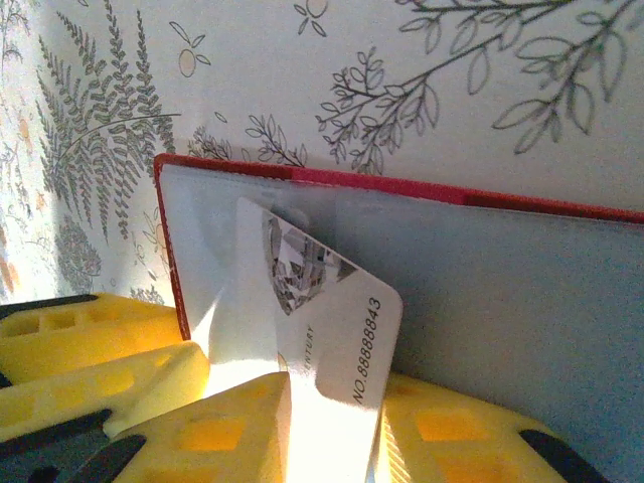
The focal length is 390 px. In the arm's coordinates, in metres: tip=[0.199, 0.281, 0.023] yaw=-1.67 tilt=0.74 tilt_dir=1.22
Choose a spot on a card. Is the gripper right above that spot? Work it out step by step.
Card: pixel (320, 319)
Going straight down, the gripper lands at: (329, 390)
Offset right in the image ≈ -0.001 m
Offset up in the image ≈ 0.019 m
Image right, in the arm's axes = (cos(yaw), sin(yaw)) = (cos(-1.67), sin(-1.67)) = (-0.099, -0.995)
Image up, in the arm's axes = (-sin(yaw), cos(yaw)) = (0.995, -0.099)
Move = offset right × image right + offset up × image up = -0.001 × (-0.099, -0.995) + 0.019 × (0.995, -0.099) = (0.019, -0.001) m
Goal = tip + move = (0.199, 0.281) + (0.019, -0.001) = (0.218, 0.280) m
Distance to move = √(0.019² + (-0.001)²) = 0.019 m
Lined up (within 0.02 m)? 0.019 < 0.02, so yes
